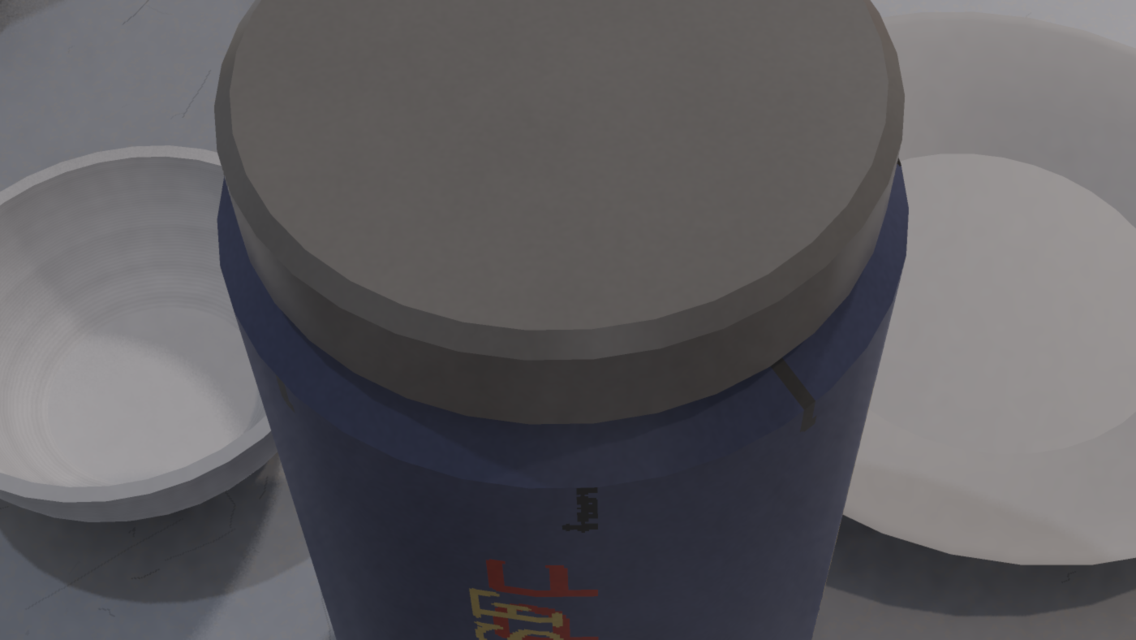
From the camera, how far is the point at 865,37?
0.169 m

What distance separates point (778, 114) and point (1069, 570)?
0.163 m

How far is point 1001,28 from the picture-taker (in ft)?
1.164

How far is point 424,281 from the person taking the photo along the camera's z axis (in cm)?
15.1

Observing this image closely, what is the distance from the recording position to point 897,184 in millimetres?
182

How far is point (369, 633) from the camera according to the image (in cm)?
21.0

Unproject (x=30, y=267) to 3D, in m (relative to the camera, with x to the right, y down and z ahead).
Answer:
(-0.108, -0.011, 0.319)

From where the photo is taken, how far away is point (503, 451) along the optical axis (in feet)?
0.524

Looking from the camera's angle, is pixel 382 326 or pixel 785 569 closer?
pixel 382 326

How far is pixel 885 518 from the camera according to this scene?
28.1cm

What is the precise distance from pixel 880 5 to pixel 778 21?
0.737 ft

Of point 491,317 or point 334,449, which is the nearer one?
point 491,317

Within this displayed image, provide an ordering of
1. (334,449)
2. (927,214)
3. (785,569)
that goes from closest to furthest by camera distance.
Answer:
(334,449) < (785,569) < (927,214)

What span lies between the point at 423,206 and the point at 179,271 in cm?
18.5

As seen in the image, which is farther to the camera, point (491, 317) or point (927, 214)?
point (927, 214)

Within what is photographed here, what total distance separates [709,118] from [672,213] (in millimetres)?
13

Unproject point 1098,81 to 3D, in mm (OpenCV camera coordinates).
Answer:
(117, -52, 348)

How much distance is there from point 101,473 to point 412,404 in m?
0.163

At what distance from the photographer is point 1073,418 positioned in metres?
0.308

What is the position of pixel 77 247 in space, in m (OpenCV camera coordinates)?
(-0.100, -0.015, 0.323)

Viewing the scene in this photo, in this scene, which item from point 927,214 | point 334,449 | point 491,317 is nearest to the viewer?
point 491,317

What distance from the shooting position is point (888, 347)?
319 mm
